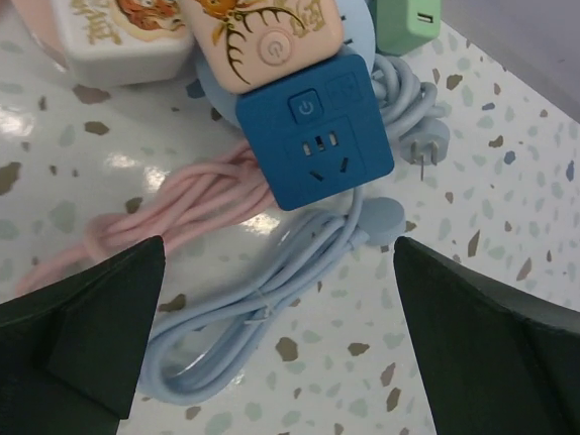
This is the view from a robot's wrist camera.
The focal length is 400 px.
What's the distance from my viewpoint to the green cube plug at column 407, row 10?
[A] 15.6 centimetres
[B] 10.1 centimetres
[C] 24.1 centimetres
[C]
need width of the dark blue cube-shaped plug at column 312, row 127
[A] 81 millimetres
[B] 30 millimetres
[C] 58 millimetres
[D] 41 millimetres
[C]
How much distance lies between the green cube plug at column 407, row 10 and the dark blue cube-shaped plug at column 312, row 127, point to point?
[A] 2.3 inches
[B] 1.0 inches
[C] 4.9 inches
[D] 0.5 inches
[C]
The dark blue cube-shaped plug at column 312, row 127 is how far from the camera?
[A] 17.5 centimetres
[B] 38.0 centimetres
[A]
